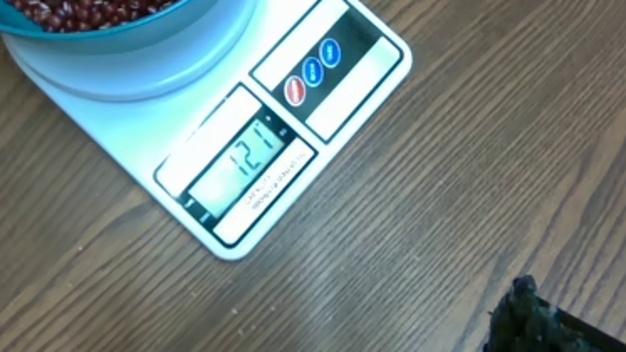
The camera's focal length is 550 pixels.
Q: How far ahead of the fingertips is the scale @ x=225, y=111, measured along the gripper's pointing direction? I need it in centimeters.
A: 18.5 centimeters
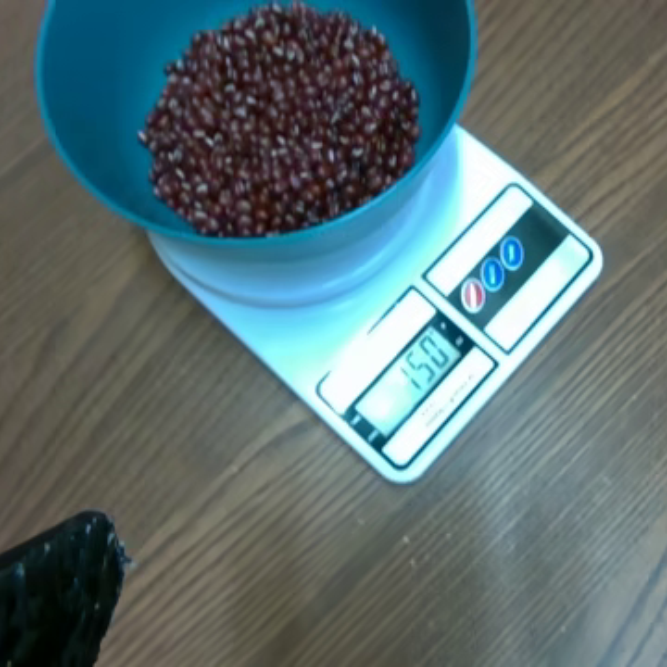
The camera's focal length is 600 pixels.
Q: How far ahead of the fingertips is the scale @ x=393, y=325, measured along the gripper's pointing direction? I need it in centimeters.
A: 18.4 centimeters
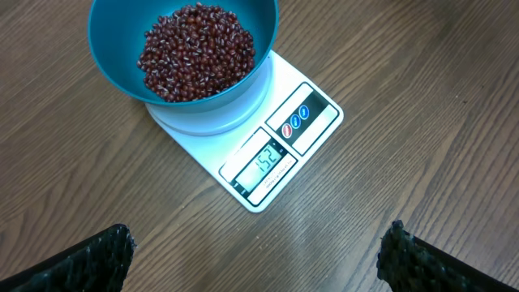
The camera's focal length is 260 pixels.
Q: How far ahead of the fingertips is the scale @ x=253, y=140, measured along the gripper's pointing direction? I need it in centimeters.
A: 18.6 centimeters
